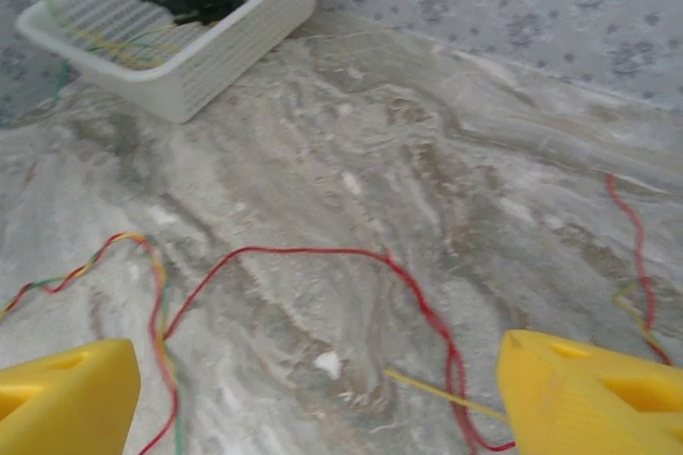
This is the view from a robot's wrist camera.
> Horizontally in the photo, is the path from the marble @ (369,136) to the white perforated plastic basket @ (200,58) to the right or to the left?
left
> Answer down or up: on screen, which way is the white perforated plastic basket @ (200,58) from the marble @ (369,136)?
up
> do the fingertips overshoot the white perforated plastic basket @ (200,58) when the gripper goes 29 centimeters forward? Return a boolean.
false
